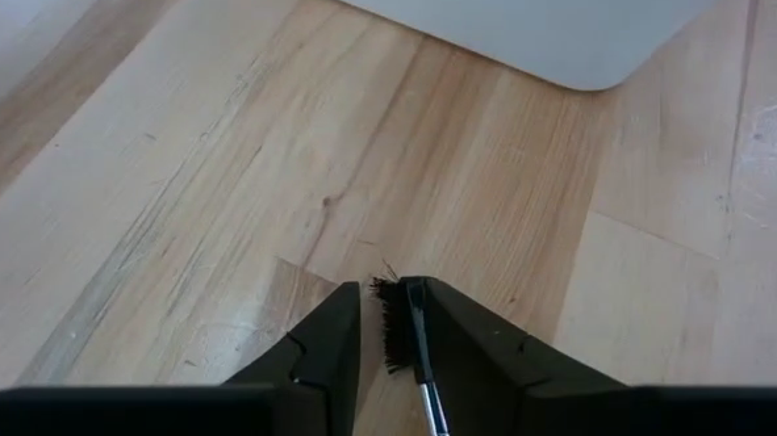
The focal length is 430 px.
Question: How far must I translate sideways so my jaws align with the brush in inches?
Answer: right 0.1

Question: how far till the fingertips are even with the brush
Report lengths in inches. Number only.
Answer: 0.6

